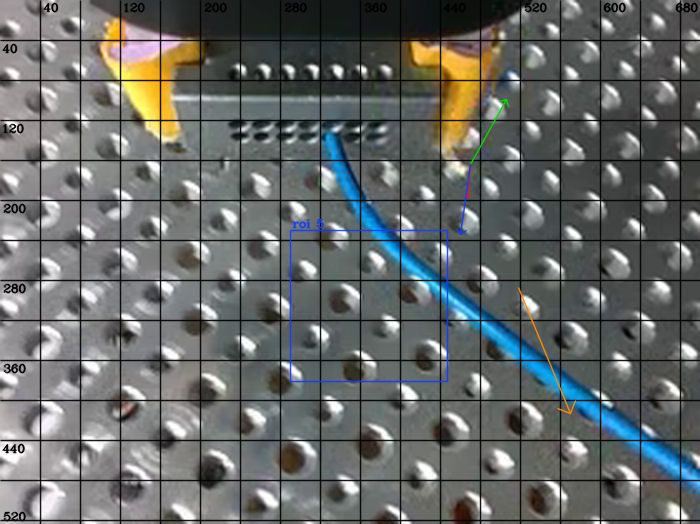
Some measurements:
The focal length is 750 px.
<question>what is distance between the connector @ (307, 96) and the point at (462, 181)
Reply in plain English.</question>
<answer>The distance is about 120 mm.</answer>
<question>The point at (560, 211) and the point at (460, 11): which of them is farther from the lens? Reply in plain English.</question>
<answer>It's the point at (560, 211).</answer>
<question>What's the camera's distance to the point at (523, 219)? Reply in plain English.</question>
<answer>Roughly 232 mm.</answer>
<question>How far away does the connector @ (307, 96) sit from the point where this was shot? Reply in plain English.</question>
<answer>Close to 119 mm.</answer>
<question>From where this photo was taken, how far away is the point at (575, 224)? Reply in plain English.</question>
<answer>It's 229 mm away.</answer>
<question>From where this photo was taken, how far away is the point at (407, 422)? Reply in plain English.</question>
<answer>Somewhere near 197 mm.</answer>
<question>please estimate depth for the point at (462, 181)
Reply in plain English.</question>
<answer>Approximately 232 mm.</answer>
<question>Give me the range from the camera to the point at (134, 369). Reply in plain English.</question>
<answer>It's roughly 195 mm from the lens.</answer>
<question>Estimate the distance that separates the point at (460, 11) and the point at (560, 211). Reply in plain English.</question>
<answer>Looks like 155 mm.</answer>
